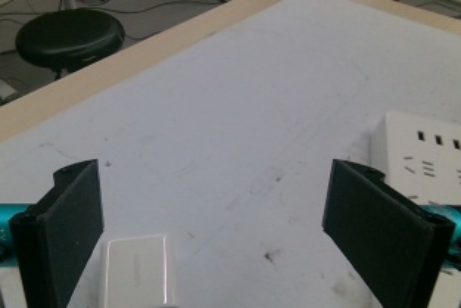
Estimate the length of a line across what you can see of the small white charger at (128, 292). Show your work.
Physical span ≈ 4.4 cm
Edges: (100, 295), (176, 288)
Span in pixels = sqrt((176 - 100)^2 + (295 - 288)^2) = 76 px
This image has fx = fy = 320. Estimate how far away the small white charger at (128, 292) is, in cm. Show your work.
Depth = focal length * physical span / span in pixels = 320 * 4.4 / 76 = 18.5 cm
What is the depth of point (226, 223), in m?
0.25
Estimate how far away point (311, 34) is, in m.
0.45
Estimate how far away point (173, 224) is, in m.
0.25
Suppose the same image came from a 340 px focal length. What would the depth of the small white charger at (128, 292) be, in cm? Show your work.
Depth = focal length * physical span / span in pixels = 340 * 4.4 / 76 = 19.7 cm
